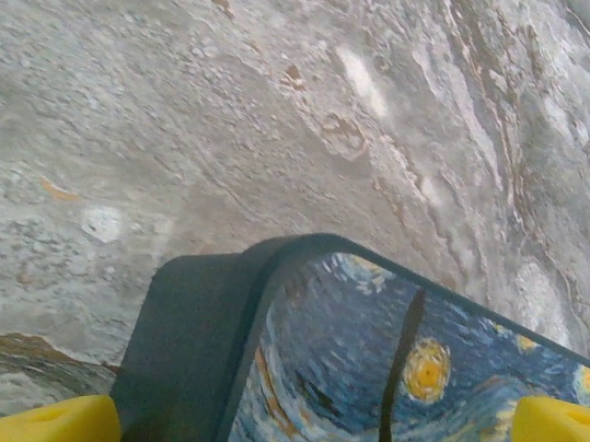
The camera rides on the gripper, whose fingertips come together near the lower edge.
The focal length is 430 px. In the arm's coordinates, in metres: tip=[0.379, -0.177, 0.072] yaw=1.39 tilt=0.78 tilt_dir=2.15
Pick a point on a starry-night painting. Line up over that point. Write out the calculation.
Starry-night painting: pixel (384, 387)
Where the gripper would land: (314, 421)
Offset right in the picture ≈ 0.008 m
Offset up in the picture ≈ 0.009 m
Picture right, in the arm's axes = (cos(yaw), sin(yaw)) = (cos(1.39), sin(1.39)) = (0.180, 0.984)
Picture up, in the arm's axes = (-sin(yaw), cos(yaw)) = (-0.984, 0.180)
Move = offset right * picture right + offset up * picture up = 0.008 * (0.180, 0.984) + 0.009 * (-0.984, 0.180) = (-0.007, 0.009) m
Target = tip + move = (0.379, -0.177) + (-0.007, 0.009) = (0.372, -0.168) m
Distance to move = sqrt((-0.007)^2 + 0.009^2) = 0.011 m
Lined up before moving (within 0.02 m)? 0.011 < 0.02, so yes
